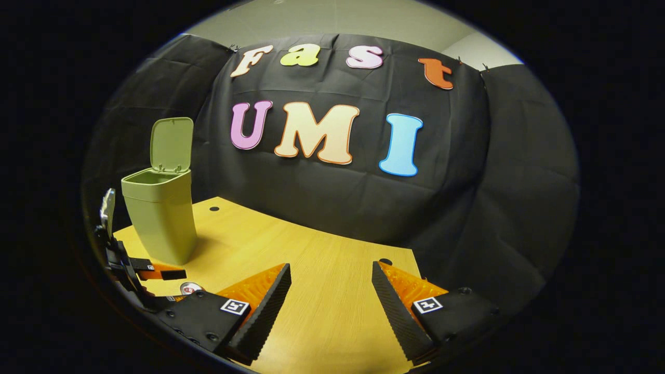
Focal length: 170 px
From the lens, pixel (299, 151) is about 27.1 inches away.
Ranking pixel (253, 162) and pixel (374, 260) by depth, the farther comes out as pixel (253, 162).
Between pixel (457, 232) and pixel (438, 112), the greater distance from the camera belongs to pixel (457, 232).
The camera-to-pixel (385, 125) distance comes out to 23.5 inches.
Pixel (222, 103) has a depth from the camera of 26.9 inches.
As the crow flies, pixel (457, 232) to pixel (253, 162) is 42.7 inches.
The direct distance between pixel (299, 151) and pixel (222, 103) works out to 25.3 inches.
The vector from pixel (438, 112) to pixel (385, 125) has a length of 10.9 inches.
